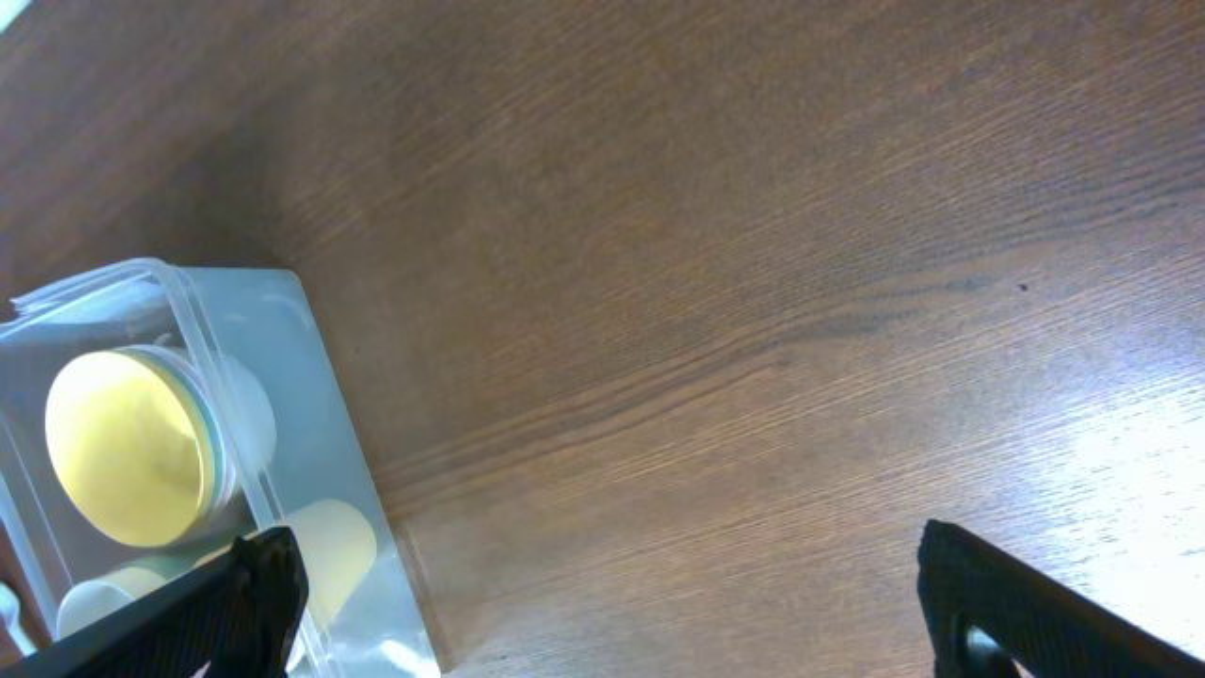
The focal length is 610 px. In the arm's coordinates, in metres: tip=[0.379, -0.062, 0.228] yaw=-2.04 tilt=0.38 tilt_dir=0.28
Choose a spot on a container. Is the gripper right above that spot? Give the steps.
Container: pixel (215, 313)
Going straight down, the gripper lands at: (718, 338)
Offset right in the picture: about -0.245 m
Offset up in the picture: about 0.013 m
Picture right, in the arm's axes = (cos(yaw), sin(yaw)) = (cos(-2.04), sin(-2.04)) = (-0.452, -0.892)
Picture up, in the arm's axes = (-sin(yaw), cos(yaw)) = (0.892, -0.452)
Move = offset right * picture right + offset up * picture up = -0.245 * (-0.452, -0.892) + 0.013 * (0.892, -0.452) = (0.122, 0.213) m
New position = tip + move = (0.379, -0.062) + (0.122, 0.213) = (0.501, 0.151) m
Length of the move = sqrt(0.122^2 + 0.213^2) = 0.245 m
Lined up (within 0.02 m)? 0.245 >= 0.02, so no
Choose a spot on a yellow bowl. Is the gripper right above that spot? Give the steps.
Yellow bowl: pixel (127, 434)
Going straight down, the gripper lands at: (718, 338)
Offset right in the picture: about -0.335 m
Offset up in the picture: about -0.063 m
Picture right, in the arm's axes = (cos(yaw), sin(yaw)) = (cos(-2.04), sin(-2.04)) = (-0.452, -0.892)
Picture up, in the arm's axes = (-sin(yaw), cos(yaw)) = (0.892, -0.452)
Move = offset right * picture right + offset up * picture up = -0.335 * (-0.452, -0.892) + (-0.063) * (0.892, -0.452) = (0.095, 0.327) m
New position = tip + move = (0.379, -0.062) + (0.095, 0.327) = (0.474, 0.265) m
Length of the move = sqrt(0.095^2 + 0.327^2) = 0.341 m
Lined up (within 0.02 m)? 0.341 >= 0.02, so no
